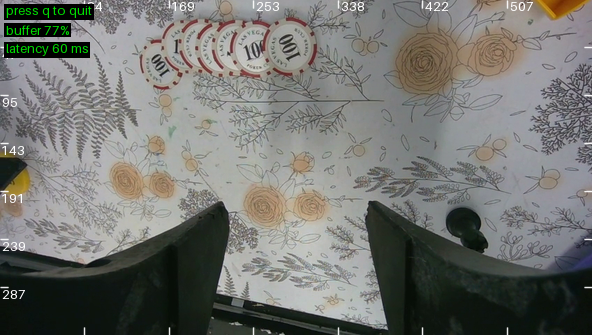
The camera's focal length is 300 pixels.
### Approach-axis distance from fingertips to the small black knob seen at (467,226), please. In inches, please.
Approximately 1.1 inches.

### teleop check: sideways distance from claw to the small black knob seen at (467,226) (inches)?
4.9 inches right.

